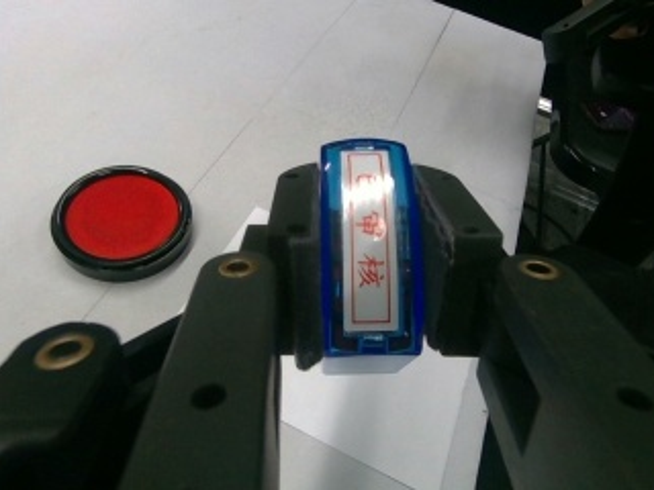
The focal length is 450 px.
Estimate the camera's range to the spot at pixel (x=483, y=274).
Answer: around 8.5 cm
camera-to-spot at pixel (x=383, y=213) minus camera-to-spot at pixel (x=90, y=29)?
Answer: around -23.8 cm
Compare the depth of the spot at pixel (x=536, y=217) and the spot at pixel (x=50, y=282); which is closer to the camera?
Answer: the spot at pixel (x=50, y=282)
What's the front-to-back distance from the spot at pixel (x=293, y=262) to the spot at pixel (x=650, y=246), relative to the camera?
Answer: around 31.6 cm
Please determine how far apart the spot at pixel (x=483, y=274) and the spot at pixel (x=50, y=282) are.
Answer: around 21.4 cm
